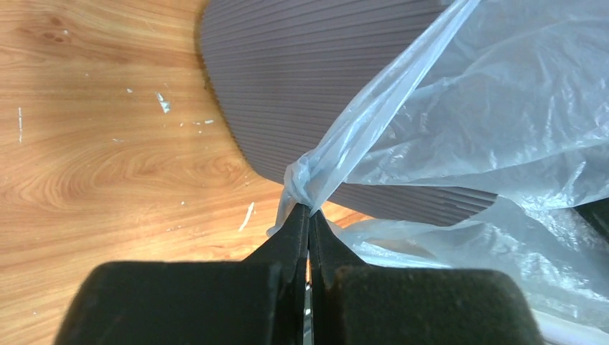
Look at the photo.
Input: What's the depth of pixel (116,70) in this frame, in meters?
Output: Approximately 0.233m
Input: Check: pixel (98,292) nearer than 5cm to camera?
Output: Yes
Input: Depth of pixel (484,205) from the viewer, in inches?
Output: Approximately 5.9in
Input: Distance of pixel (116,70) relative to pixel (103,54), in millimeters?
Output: Approximately 13mm
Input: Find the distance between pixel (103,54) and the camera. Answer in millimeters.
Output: Approximately 227mm
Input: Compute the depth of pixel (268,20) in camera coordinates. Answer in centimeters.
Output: Approximately 20.3cm
